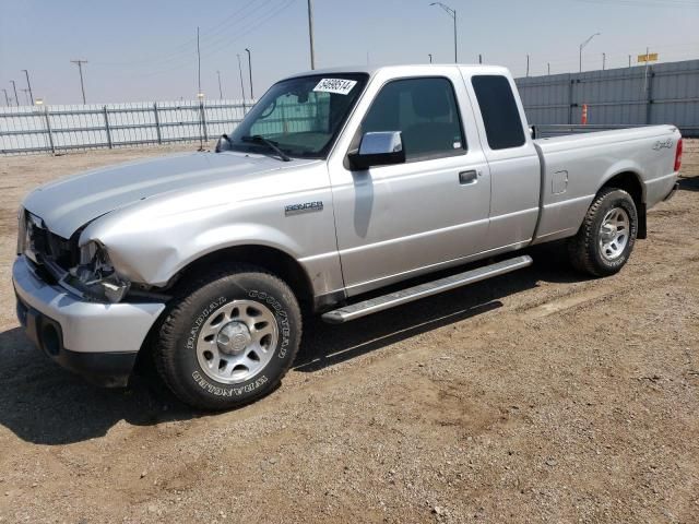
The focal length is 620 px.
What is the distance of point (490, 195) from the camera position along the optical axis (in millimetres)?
4770

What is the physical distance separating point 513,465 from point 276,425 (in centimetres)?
133

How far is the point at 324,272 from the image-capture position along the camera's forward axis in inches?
159

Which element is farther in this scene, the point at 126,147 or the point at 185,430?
the point at 126,147

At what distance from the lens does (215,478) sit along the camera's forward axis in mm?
3113

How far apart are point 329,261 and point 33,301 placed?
5.75 feet

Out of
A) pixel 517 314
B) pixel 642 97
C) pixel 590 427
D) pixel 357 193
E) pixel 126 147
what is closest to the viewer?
pixel 590 427

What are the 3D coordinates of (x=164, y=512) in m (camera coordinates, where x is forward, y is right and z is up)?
(2.87, -0.85, -1.15)

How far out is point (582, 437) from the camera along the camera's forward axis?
3.34 metres

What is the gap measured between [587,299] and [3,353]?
477 centimetres

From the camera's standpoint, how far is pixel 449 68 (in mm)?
4766

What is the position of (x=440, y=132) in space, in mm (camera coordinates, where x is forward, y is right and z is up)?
(4598, 672, 953)

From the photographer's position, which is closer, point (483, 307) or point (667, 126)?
point (483, 307)

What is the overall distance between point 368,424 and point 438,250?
5.06 ft

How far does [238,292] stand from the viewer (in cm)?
362

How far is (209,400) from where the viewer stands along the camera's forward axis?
364 cm

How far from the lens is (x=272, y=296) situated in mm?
3760

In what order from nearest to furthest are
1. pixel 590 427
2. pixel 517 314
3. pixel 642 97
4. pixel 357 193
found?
1. pixel 590 427
2. pixel 357 193
3. pixel 517 314
4. pixel 642 97

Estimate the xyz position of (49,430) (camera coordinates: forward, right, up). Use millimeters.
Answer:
(3609, -1734, -976)

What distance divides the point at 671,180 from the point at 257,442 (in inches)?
206

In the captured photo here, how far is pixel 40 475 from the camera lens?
125 inches

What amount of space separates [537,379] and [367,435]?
1.28 m
